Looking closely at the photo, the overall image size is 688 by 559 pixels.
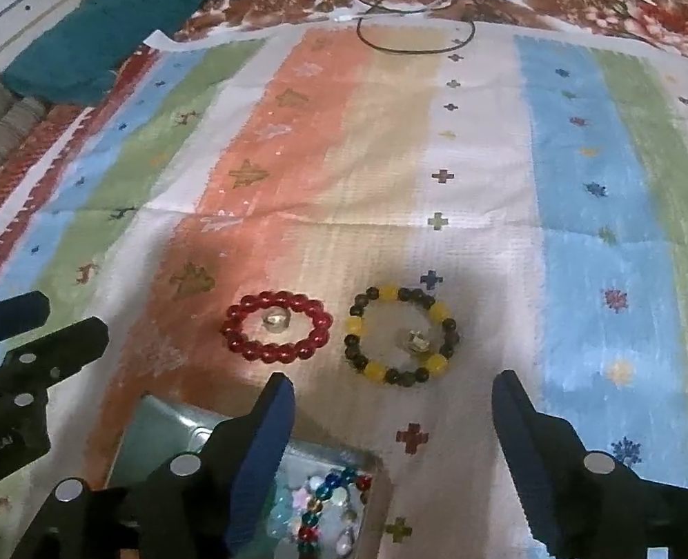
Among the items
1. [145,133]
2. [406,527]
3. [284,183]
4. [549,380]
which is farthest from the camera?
[145,133]

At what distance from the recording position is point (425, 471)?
22.7 cm

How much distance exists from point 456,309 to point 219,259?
0.635 feet

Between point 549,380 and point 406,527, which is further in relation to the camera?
point 549,380

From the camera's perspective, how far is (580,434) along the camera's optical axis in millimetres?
217

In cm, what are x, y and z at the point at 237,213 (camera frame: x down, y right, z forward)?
(-5.9, -9.7, 37.2)

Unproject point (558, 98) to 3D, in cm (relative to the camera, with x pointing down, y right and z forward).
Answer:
(-21.1, 24.0, 41.0)

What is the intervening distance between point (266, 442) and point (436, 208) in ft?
0.924

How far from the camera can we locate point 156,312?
0.319 metres

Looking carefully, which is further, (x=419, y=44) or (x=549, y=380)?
(x=419, y=44)

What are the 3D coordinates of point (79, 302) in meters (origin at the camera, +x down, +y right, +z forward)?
(0.021, -0.252, 0.346)

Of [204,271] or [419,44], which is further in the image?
[419,44]

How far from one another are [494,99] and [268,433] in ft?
1.450

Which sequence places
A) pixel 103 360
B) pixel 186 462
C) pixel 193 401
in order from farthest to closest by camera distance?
pixel 103 360 → pixel 193 401 → pixel 186 462

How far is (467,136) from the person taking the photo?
0.387 meters

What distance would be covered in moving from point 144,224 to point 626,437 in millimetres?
438

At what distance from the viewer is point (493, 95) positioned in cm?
42.3

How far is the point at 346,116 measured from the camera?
0.435m

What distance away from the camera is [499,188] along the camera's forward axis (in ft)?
1.119

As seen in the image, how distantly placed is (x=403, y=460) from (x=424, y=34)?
55.1 cm

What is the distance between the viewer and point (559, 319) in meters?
0.263

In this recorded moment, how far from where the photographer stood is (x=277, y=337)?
0.296 metres

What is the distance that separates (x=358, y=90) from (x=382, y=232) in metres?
0.223
